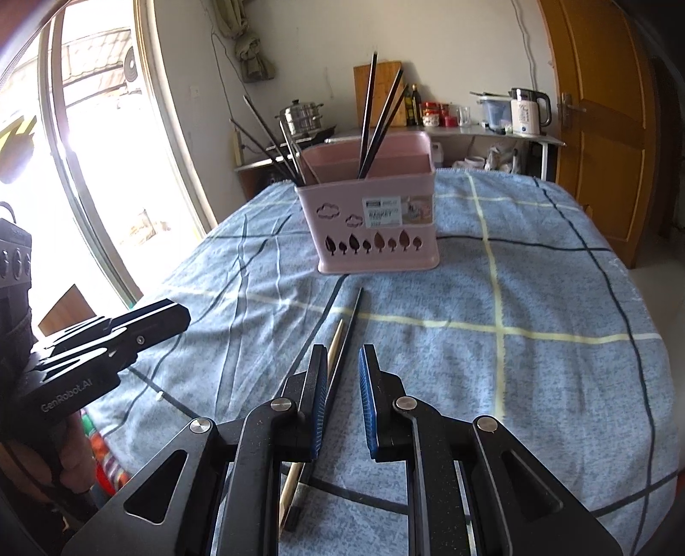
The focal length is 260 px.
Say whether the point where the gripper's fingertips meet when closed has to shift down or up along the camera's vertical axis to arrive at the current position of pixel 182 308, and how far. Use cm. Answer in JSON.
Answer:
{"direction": "up", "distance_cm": 2.3}

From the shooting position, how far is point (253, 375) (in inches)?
8.67

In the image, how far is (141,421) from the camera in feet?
0.61

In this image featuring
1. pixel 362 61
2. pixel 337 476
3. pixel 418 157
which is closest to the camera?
pixel 337 476

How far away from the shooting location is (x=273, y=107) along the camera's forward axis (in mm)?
1525

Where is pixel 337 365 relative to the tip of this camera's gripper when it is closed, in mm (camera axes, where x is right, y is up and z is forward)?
(-4, -28, 84)

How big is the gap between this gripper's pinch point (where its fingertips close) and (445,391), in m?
0.10

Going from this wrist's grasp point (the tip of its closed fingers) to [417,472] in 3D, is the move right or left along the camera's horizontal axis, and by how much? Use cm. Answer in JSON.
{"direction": "right", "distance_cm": 1.7}

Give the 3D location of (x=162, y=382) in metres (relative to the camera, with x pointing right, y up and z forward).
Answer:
(-0.194, -0.104, 0.225)

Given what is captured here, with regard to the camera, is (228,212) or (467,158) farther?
(228,212)

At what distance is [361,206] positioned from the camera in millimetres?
259

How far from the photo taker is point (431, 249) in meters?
0.28

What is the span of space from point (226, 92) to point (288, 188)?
4.146 ft

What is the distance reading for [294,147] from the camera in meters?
0.27

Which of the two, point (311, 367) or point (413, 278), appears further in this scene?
point (413, 278)

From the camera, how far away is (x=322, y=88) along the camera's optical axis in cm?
138.4

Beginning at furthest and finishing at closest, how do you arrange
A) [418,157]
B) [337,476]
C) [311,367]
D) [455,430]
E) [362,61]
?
[362,61]
[418,157]
[337,476]
[311,367]
[455,430]

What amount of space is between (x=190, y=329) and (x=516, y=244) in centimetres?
42.3

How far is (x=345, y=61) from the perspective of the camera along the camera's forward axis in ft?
3.99

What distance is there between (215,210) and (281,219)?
3.898 ft

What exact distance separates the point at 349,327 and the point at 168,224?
3818mm

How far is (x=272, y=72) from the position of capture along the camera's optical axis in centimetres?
134.9

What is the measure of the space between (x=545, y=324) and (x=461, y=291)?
94mm

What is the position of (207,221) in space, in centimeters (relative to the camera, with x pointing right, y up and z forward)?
(-82.6, 40.8, 145.0)

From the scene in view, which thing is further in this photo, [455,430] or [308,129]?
[308,129]

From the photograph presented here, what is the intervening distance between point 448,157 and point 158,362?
5.525ft

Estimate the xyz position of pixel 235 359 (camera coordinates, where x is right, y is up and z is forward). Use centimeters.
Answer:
(-10.3, -7.1, 23.8)
